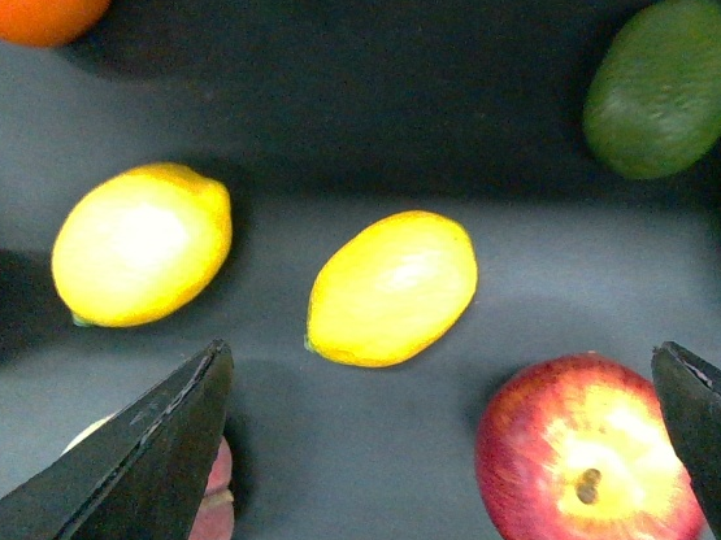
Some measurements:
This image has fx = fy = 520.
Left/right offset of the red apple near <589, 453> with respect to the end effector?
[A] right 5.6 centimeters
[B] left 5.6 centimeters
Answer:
[A] right 5.6 centimeters
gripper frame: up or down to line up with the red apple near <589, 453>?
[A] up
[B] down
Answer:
[B] down
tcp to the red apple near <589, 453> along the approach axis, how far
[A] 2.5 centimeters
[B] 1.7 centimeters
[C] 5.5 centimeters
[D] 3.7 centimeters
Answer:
[D] 3.7 centimeters
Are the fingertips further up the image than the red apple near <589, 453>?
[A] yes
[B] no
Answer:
[A] yes
